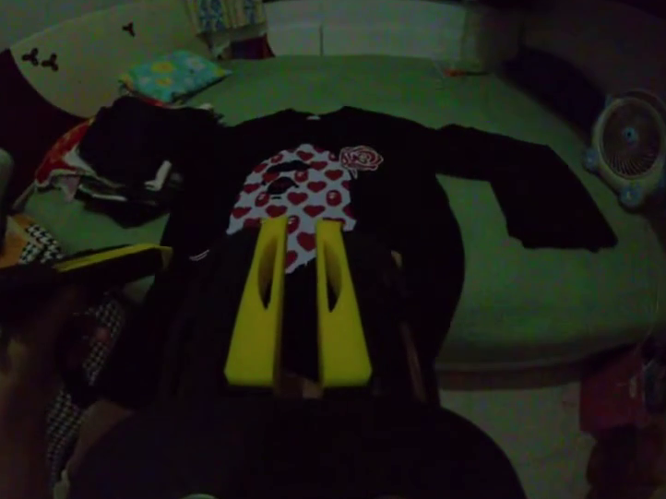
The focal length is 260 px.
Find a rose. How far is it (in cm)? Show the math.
Position in the image: (353, 158)
Endpoints: (340, 156), (382, 159)
Size in the image = sqrt((382 - 340)^2 + (159 - 156)^2) = 42 px
Actual size: about 11.5 cm
Distance = focal length * actual size / size in the image = 260 * 11.5 / 42 = 71.2 cm
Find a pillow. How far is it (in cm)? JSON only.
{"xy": [178, 75], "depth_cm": 129.6}
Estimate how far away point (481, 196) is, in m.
0.529
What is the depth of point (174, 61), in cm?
133.6
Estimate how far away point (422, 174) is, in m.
0.585
